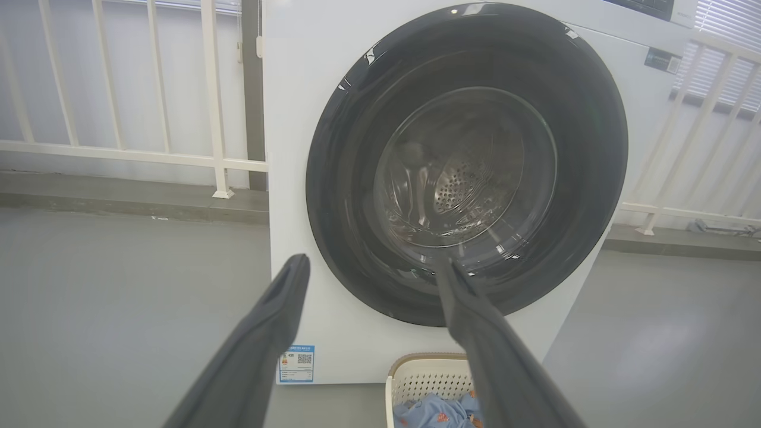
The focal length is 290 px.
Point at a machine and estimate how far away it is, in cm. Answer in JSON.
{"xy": [464, 116], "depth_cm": 42.7}
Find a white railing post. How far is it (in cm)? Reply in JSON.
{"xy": [223, 192], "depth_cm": 113.2}
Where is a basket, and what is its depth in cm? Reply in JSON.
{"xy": [424, 373], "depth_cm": 55.9}
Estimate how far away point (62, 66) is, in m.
0.900
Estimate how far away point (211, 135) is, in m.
1.083
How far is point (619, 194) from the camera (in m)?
0.431
